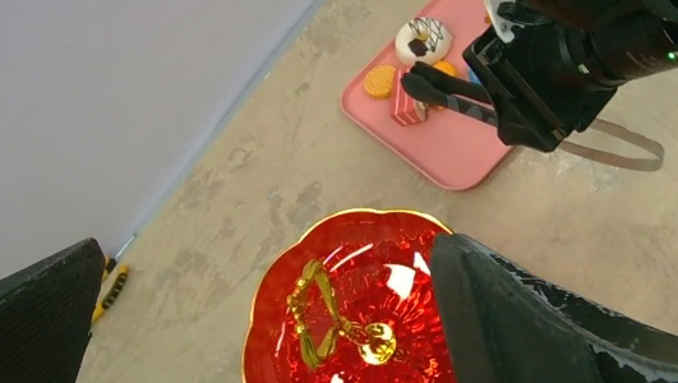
the surface at (339,243)–the surface at (164,156) distance (meters) = 0.48
larger camera distance the surface at (211,364) or the surface at (339,243) = surface at (211,364)
estimated depth of the surface at (164,156) (meters) = 0.76
depth reading for the surface at (498,369) (meters) = 0.11
camera-nearest of the surface at (499,51) and the surface at (519,301) = surface at (519,301)
